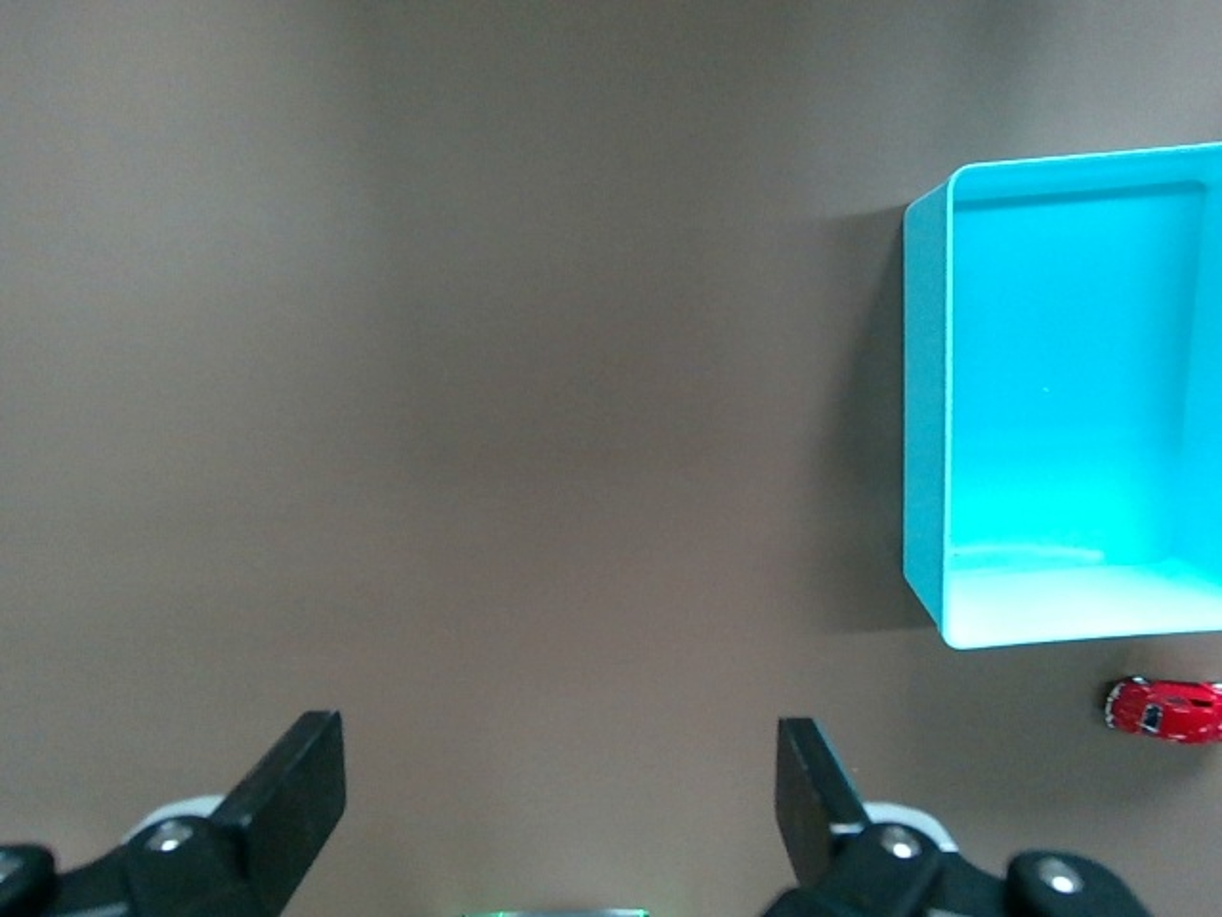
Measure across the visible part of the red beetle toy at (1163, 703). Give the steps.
Physical span ~ 4.7 cm
Endpoints: (1161, 738), (1165, 681)
Span in the image = sqrt((1165 - 1161)**2 + (738 - 681)**2) = 57 px
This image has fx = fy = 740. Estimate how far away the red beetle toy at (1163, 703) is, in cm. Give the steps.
Distance = focal length * physical span / span in the image = 740 * 4.7 / 57 = 61.0 cm
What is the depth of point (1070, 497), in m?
0.592
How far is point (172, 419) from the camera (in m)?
0.582
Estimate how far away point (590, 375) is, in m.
0.573
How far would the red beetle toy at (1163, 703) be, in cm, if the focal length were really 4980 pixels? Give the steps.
Distance = focal length * physical span / span in the image = 4980 * 4.7 / 57 = 410.6 cm
